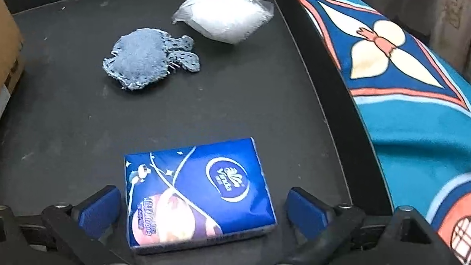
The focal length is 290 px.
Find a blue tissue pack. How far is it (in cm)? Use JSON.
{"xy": [198, 193], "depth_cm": 11.7}
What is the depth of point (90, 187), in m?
0.15
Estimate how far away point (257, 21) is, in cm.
20.7
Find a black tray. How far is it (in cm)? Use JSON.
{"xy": [73, 113], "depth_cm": 18.9}
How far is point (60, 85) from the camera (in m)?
0.21
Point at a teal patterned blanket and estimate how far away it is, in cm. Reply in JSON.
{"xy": [423, 98], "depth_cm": 19.7}
